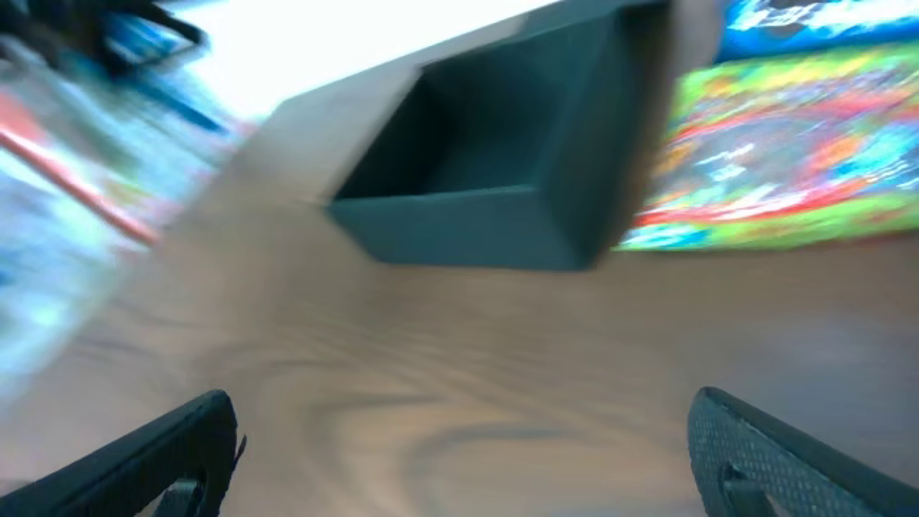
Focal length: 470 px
the blue packet at pixel [773, 28] depth from viewpoint (cm): 30.9
lateral correction for the blue packet at pixel [773, 28]: right
the blue packet at pixel [773, 28] vertical alignment error from the tool axis, hand camera (cm): up 8.2
